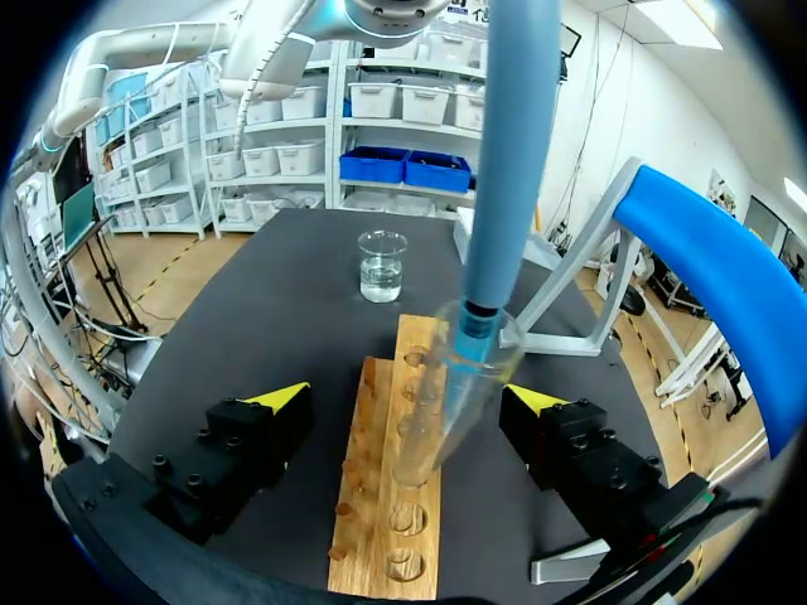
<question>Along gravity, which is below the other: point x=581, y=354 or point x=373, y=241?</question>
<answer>Point x=581, y=354.</answer>
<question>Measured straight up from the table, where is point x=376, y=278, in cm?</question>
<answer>About 4.0 cm.</answer>
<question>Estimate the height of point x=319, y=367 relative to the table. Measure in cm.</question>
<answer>About 0.0 cm.</answer>
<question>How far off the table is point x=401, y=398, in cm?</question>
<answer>About 8.7 cm.</answer>
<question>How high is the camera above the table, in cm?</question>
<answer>About 24.7 cm.</answer>
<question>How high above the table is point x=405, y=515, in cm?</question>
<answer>About 4.7 cm.</answer>
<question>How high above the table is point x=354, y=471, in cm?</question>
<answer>About 1.7 cm.</answer>
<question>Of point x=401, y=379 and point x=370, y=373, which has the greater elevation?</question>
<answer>Point x=401, y=379.</answer>
